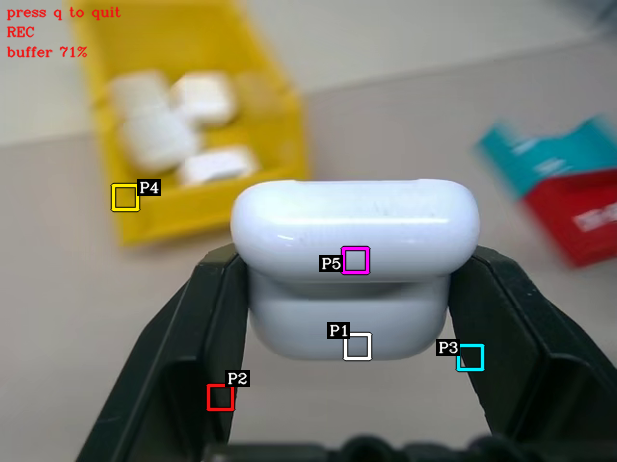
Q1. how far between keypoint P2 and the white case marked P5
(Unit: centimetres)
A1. roughly 3.5cm

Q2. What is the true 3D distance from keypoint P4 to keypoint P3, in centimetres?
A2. roughly 17.6cm

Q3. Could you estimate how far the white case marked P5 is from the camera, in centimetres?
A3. roughly 7.5cm

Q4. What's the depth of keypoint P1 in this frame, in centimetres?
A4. roughly 8.9cm

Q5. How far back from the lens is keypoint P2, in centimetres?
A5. roughly 6.5cm

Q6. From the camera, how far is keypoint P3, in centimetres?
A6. roughly 7.9cm

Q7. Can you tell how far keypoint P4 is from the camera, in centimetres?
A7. roughly 19.3cm

